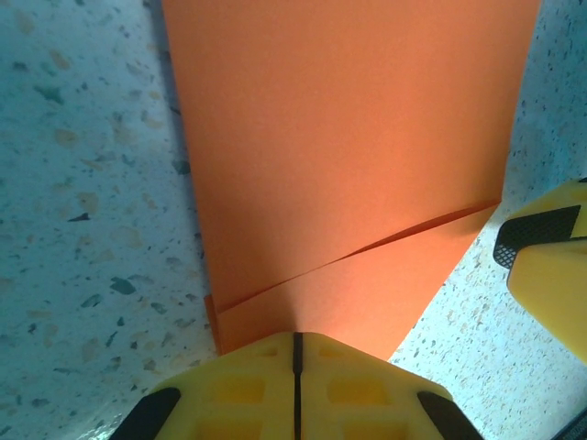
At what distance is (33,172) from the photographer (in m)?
0.06

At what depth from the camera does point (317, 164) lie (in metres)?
0.08

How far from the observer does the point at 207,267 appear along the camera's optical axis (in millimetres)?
78

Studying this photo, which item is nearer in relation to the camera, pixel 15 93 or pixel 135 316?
pixel 15 93

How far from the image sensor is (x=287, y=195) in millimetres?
81

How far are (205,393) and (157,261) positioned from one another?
0.03 meters

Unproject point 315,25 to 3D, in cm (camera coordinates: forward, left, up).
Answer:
(7.1, -0.4, 3.9)

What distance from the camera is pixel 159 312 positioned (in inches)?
3.01

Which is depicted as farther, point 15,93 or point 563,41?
point 563,41

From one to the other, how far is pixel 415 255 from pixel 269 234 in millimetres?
54

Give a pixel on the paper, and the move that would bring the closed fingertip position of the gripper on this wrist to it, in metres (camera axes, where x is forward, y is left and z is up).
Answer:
(348, 165), offset (-0.005, -0.012, 0.048)

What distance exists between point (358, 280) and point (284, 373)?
43 mm

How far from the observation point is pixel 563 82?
0.13 metres

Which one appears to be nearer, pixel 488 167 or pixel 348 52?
pixel 348 52

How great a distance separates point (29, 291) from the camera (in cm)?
6.2

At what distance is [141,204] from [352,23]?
0.188 feet

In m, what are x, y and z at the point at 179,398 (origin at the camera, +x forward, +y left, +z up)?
(0.060, 0.019, -0.030)

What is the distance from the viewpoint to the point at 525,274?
95 mm
